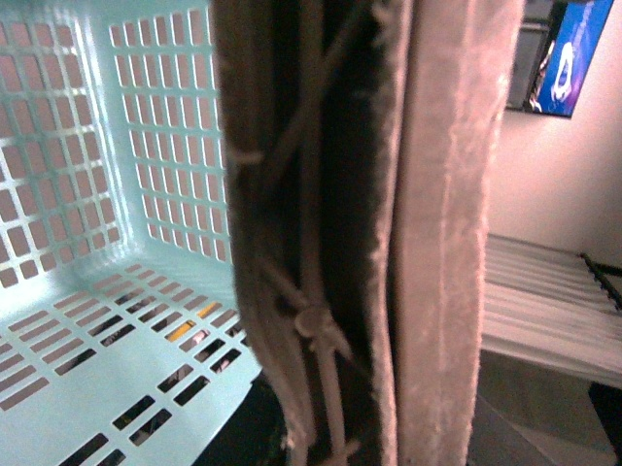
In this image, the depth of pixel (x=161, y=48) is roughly 0.26 meters.
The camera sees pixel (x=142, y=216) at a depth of 0.34 meters.
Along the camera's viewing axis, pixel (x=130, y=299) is 0.30 meters out.
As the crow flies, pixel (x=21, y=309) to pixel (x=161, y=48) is 0.22 meters.
